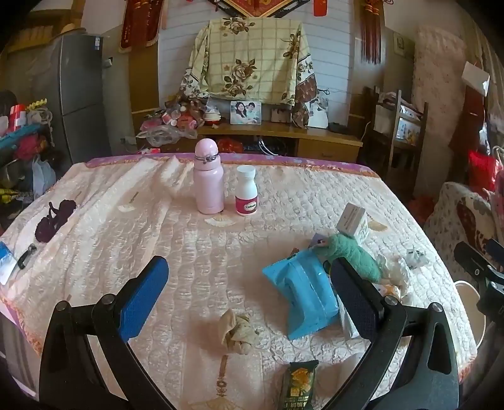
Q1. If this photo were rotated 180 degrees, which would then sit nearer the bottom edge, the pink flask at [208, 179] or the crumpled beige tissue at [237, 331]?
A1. The pink flask

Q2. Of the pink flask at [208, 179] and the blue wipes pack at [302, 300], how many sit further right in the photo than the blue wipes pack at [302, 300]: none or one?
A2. None

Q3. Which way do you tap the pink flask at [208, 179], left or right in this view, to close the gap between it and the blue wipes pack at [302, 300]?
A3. Right

